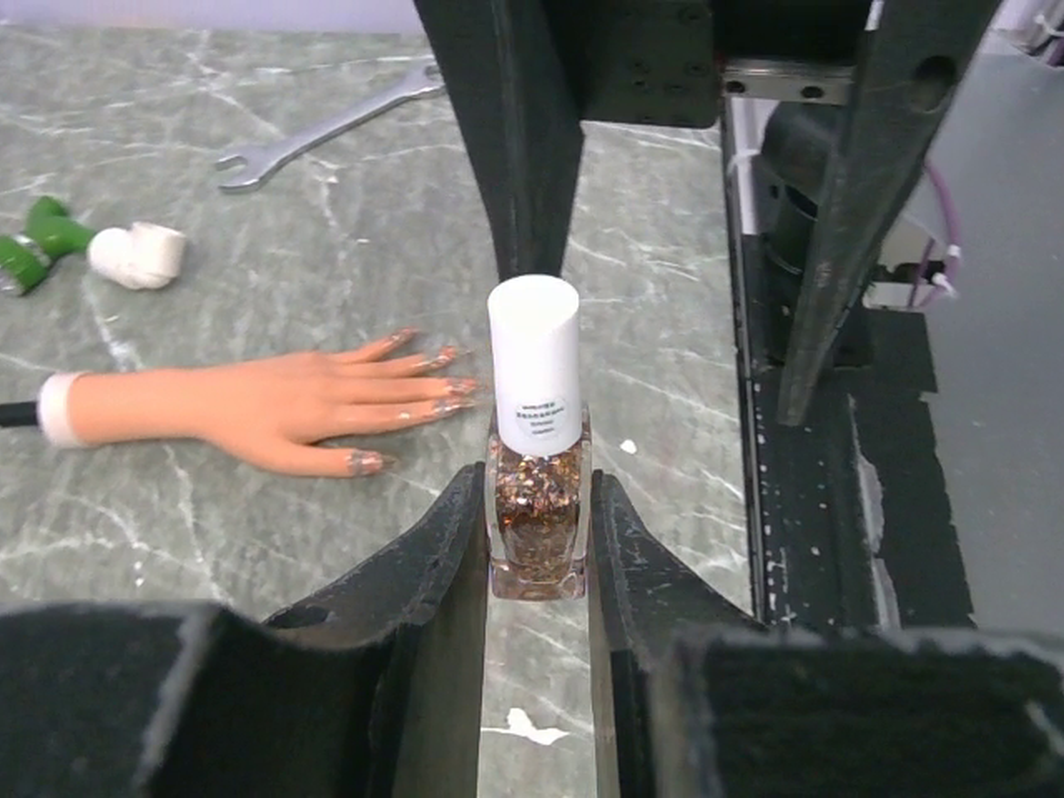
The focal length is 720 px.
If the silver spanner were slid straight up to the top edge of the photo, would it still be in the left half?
Yes
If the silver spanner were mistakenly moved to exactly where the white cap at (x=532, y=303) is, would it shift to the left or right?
Right
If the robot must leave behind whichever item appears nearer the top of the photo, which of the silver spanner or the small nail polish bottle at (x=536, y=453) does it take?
The small nail polish bottle
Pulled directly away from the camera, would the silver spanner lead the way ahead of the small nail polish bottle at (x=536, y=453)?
Yes
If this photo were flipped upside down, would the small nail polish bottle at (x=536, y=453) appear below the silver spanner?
No
